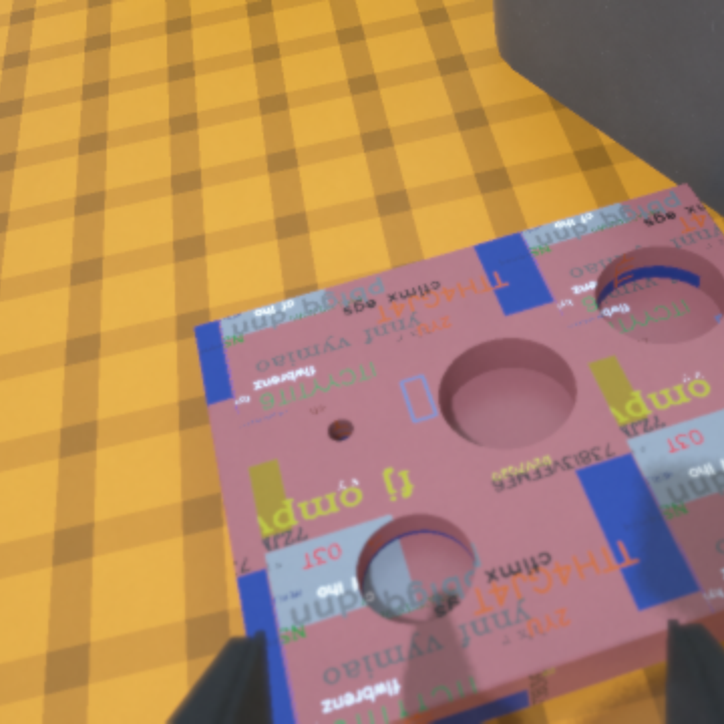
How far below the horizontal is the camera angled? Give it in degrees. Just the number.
50
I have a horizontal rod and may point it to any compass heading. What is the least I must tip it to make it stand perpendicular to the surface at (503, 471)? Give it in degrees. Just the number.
90
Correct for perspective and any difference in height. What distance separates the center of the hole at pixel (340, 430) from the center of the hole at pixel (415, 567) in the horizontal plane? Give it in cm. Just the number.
4
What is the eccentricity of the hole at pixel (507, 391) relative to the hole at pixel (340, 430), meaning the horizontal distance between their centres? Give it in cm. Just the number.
4
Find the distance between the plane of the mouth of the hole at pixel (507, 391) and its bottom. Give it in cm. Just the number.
1
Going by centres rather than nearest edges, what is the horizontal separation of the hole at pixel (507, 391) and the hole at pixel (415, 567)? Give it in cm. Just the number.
4
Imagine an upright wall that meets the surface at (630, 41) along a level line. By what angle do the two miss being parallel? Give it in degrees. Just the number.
0
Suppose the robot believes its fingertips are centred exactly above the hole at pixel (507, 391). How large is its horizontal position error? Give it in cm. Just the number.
8
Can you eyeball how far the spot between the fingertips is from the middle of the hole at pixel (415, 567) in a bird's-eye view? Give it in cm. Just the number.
5
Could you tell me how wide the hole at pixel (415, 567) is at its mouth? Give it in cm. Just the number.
2
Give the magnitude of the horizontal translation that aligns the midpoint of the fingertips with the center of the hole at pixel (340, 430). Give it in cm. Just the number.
8
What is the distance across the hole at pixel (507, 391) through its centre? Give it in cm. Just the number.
3
